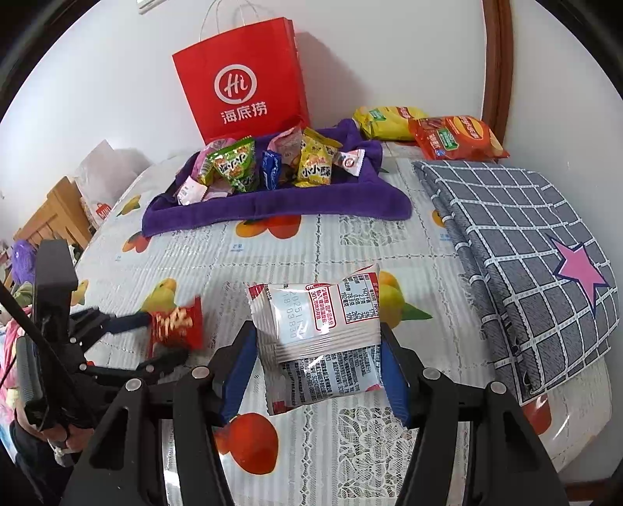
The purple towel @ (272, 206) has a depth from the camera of 11.2 in.
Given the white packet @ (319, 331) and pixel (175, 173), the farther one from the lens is pixel (175, 173).
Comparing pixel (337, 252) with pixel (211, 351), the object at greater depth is pixel (337, 252).
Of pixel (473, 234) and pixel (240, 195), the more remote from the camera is pixel (240, 195).
